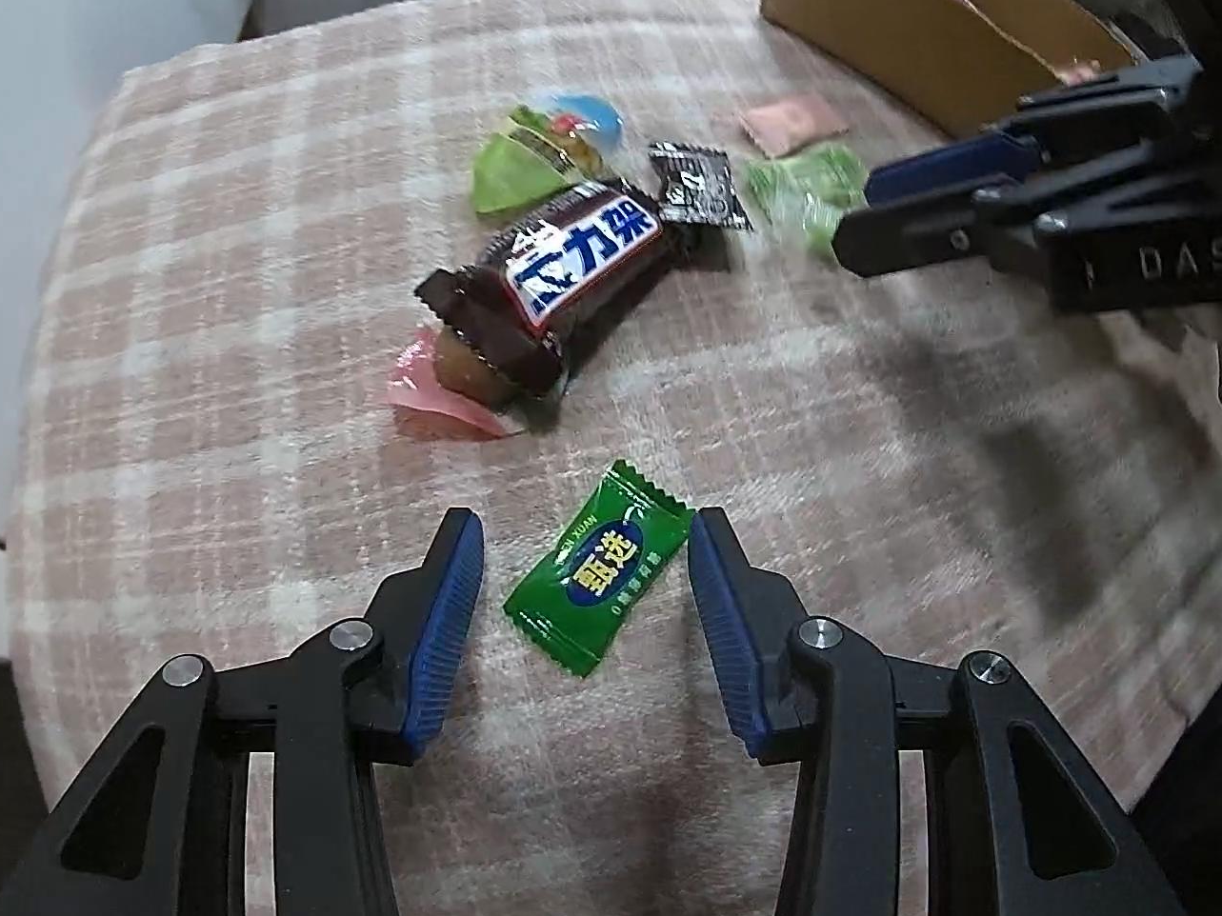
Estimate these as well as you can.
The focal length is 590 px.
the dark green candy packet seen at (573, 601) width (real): 0.9 in.
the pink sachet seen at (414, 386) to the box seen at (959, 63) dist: 9.4 in.
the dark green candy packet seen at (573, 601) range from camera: 4.8 in.
